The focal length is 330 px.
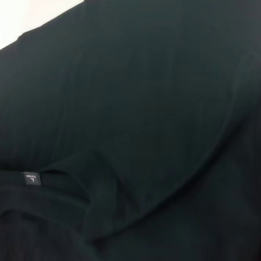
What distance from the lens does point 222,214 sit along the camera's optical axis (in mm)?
227

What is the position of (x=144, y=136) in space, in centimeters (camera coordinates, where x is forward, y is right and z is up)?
(31.0, 1.4, -0.5)

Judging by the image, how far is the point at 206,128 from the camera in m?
0.274

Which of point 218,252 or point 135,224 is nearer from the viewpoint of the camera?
point 218,252

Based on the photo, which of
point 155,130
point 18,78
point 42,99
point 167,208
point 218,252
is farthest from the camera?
point 18,78

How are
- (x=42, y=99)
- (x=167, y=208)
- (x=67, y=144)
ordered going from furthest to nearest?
(x=42, y=99) → (x=67, y=144) → (x=167, y=208)

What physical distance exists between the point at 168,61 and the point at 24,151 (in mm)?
209

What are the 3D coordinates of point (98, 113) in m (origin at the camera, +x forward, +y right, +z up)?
(0.369, -0.035, 0.019)

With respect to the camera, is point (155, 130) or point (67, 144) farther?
point (67, 144)

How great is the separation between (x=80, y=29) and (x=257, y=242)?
397 mm

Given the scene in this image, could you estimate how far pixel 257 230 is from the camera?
0.211 metres

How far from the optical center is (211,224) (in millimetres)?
229

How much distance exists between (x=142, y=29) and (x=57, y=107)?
0.145 m

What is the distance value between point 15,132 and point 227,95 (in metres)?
0.295

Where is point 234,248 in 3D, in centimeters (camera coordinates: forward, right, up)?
(21.3, 6.8, -7.7)

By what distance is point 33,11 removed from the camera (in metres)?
0.643

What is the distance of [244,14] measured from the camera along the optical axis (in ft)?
1.037

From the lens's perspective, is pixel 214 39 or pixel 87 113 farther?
pixel 87 113

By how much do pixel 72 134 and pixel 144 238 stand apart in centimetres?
16.4

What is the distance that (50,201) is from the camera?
34.0 cm

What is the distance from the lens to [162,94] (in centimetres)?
32.6

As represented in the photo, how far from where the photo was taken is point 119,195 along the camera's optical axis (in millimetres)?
291

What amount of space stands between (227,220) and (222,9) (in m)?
0.221
